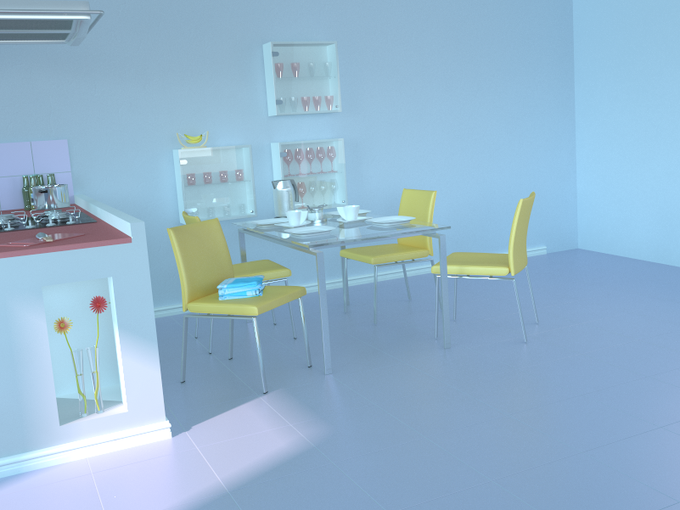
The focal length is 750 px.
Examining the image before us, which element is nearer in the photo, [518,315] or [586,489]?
[586,489]

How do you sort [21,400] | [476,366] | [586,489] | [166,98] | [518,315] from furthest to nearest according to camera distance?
[166,98], [518,315], [476,366], [21,400], [586,489]

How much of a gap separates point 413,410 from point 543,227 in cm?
340

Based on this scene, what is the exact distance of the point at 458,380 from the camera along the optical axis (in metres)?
3.17

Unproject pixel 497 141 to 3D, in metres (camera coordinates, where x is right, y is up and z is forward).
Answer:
(1.18, 0.86, 5.62)

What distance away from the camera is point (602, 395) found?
9.43 ft

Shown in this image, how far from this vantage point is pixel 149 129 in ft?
15.0

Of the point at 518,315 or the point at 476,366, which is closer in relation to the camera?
the point at 476,366

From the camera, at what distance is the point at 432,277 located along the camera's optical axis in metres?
5.34

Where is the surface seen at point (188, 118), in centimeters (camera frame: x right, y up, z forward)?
(-93, 84, 465)

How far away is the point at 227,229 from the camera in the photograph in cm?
484

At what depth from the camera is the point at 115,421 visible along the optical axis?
2.72 metres

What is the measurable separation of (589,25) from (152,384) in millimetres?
4430

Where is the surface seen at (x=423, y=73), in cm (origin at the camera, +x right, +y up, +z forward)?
(59, 129, 529)

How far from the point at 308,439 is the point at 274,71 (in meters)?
2.69

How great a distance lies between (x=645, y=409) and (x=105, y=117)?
3327mm

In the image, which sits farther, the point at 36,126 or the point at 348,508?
the point at 36,126

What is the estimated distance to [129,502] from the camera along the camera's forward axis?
2321mm

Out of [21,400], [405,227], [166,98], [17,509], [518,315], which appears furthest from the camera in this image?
[166,98]

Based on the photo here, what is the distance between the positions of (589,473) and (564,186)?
400 cm

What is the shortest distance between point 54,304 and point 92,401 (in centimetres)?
40

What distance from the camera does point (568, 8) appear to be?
5.75 metres

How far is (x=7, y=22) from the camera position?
3053 millimetres
